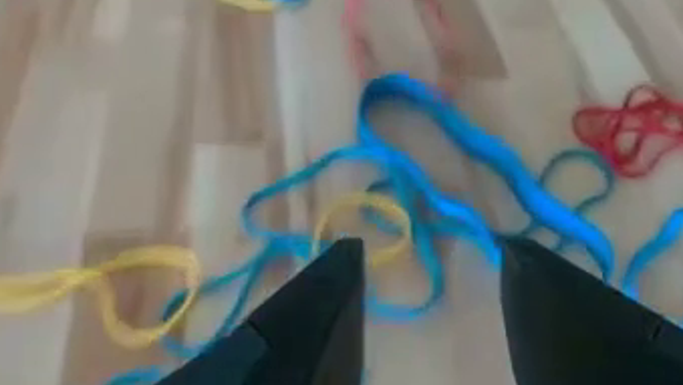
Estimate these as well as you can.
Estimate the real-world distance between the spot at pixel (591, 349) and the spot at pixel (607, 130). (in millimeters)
approximately 300 mm
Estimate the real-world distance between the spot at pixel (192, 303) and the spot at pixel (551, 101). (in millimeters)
approximately 219 mm
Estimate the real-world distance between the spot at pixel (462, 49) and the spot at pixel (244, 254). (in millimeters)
approximately 186 mm
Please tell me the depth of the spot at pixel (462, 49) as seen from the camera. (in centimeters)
approximately 38.1 cm
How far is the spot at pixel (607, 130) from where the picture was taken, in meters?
approximately 0.343 m
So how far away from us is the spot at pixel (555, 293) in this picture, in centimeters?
approximately 8.2 cm
